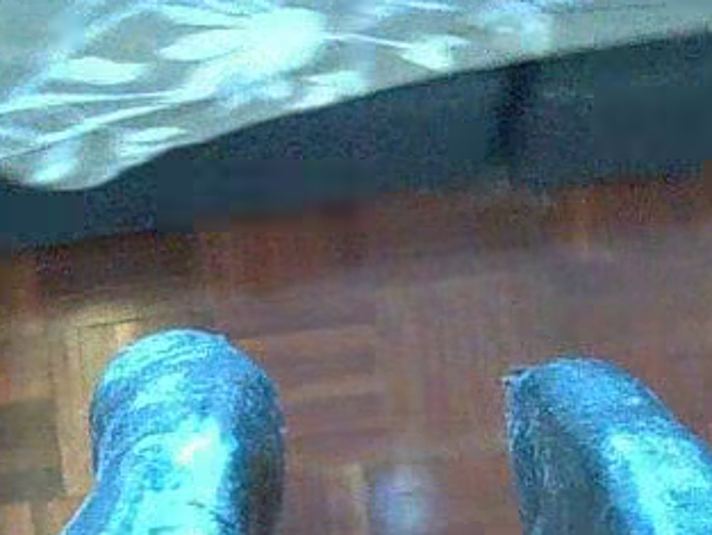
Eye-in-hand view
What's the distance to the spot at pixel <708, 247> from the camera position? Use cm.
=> Approx. 68.9 cm
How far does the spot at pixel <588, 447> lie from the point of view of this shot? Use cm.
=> Approx. 7.4 cm
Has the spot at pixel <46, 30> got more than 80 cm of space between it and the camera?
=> No
